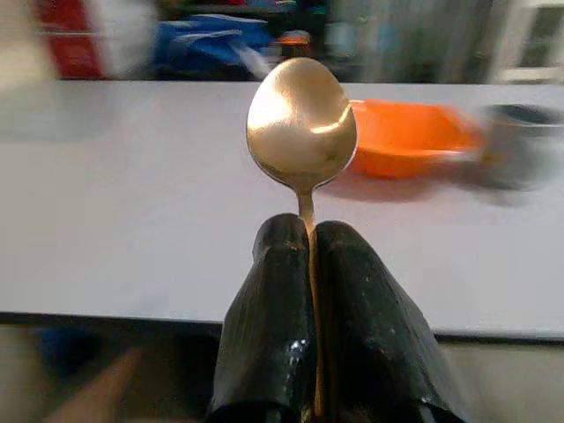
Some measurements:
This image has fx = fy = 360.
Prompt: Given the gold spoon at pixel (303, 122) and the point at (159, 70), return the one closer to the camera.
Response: the gold spoon at pixel (303, 122)

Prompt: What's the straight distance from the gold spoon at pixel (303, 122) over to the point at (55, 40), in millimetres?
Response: 981 millimetres

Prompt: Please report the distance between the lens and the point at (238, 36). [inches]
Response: 33.8 inches

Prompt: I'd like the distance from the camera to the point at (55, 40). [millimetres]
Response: 848 millimetres

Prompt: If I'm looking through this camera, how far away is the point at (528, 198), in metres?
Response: 0.352 metres

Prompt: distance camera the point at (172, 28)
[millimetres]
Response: 864 millimetres

